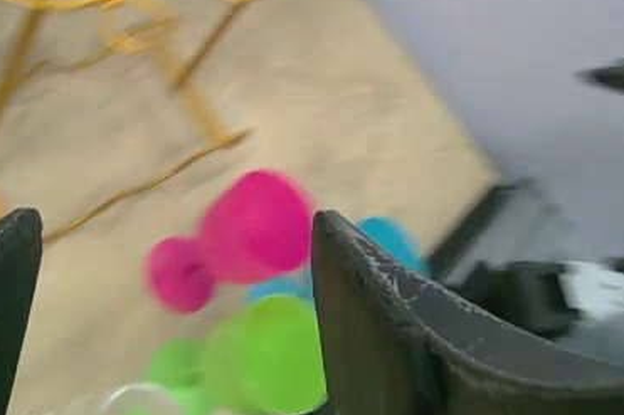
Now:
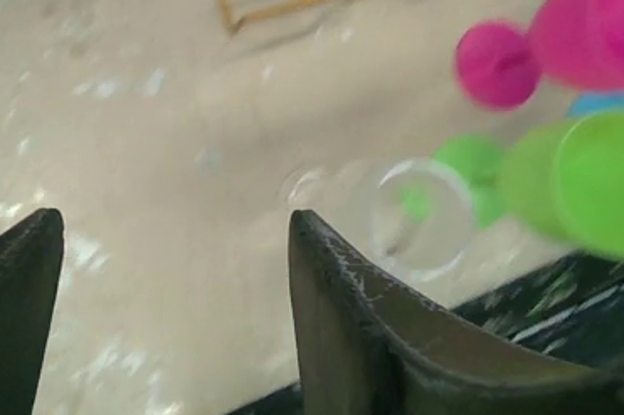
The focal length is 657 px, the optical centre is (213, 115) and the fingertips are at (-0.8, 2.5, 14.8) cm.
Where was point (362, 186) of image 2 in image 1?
out of view
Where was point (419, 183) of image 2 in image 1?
[136, 403]
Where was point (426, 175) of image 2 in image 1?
[141, 393]
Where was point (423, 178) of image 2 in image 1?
[138, 397]
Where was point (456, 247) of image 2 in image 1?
out of view
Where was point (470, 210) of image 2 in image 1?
out of view
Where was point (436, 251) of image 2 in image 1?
out of view
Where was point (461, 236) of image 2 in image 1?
out of view
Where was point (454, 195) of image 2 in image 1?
[166, 406]
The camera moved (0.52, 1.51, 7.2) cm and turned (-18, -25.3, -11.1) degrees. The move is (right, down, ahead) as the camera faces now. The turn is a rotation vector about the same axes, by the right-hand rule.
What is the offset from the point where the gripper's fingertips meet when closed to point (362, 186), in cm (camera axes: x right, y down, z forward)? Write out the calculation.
Match in image 1: out of view, so can't triangulate
Estimated depth ≈ 36.6 cm
Right of the camera = (x − centre x) × depth ÷ focal length = (362 − 213) × 36.6 ÷ 657 = 8.3 cm
Down from the camera = (y − centre y) × depth ÷ focal length = (186 − 115) × 36.6 ÷ 657 = 4.0 cm
Offset = (right, down, depth) − fingertips = (8.3, 4.0, 36.6) − (-0.8, 2.5, 14.8) = (9.1, 1.5, 21.8) cm
If I closed now, would that point be between the fingertips? no
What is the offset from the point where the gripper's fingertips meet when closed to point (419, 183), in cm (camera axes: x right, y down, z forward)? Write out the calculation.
Match in image 1: (136, 403)
Lens distortion: small, but there's too little parallax to triangulate reliably
Estimated depth ≈ 34.8 cm
Right of the camera = (x − centre x) × depth ÷ focal length = (419 − 213) × 34.8 ÷ 657 = 10.9 cm
Down from the camera = (y − centre y) × depth ÷ focal length = (183 − 115) × 34.8 ÷ 657 = 3.6 cm
Offset = (right, down, depth) − fingertips = (10.9, 3.6, 34.8) − (-0.8, 2.5, 14.8) = (11.7, 1.1, 20.0) cm
If I closed now, would that point be between the fingertips? no
